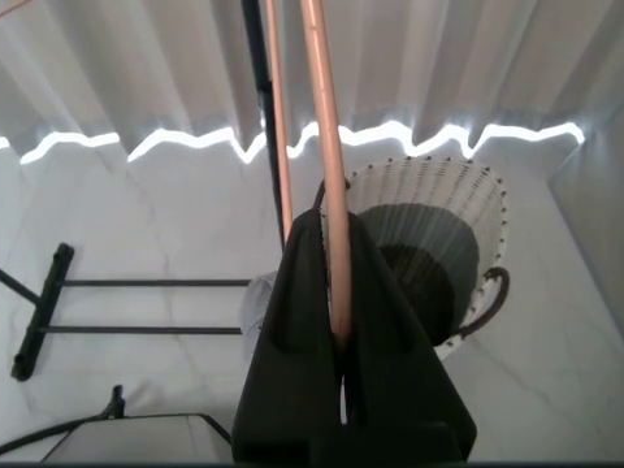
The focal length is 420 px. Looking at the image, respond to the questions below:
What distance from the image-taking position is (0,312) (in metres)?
1.17

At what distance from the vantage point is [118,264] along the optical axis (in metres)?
1.25

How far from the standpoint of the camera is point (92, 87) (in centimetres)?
124.4

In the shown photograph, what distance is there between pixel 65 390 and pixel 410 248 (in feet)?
3.16

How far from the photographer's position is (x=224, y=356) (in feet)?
3.59

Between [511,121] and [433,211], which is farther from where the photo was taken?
[511,121]

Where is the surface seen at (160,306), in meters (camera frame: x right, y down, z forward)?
(-0.431, 0.206, 1.176)

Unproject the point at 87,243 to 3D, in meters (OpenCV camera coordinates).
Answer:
(-0.710, 0.032, 1.294)

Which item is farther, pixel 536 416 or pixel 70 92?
pixel 70 92

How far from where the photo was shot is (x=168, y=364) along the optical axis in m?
1.08

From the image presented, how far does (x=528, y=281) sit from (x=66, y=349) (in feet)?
4.21

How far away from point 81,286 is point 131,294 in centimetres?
16.4

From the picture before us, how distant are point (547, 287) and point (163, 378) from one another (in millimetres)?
1060

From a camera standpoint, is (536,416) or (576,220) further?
(576,220)

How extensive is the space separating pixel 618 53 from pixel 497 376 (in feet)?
3.07

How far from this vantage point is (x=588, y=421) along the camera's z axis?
98.8 cm

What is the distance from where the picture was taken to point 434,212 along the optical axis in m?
0.97

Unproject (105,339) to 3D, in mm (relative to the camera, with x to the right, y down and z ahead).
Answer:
(-566, 292, 1124)

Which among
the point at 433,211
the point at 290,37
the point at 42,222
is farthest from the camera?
the point at 42,222

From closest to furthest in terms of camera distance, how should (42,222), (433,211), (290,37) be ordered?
(433,211)
(290,37)
(42,222)

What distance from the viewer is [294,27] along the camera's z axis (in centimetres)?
111.1

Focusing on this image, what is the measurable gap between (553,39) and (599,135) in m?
0.30

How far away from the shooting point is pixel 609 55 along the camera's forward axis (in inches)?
47.03
